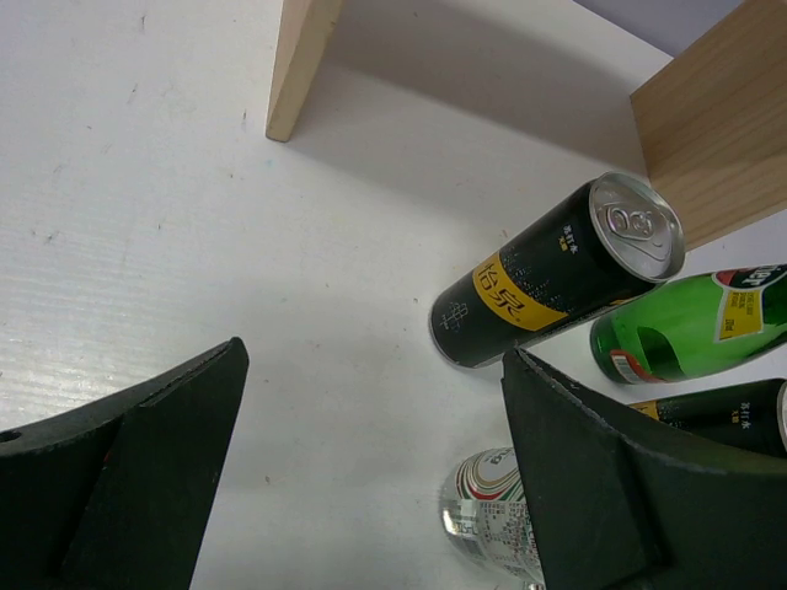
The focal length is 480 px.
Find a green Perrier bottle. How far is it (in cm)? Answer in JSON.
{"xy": [703, 325], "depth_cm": 29.9}
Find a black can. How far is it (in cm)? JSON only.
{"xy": [608, 245], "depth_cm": 19.5}
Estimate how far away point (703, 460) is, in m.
0.065
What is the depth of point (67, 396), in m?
0.221
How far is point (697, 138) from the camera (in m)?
0.450
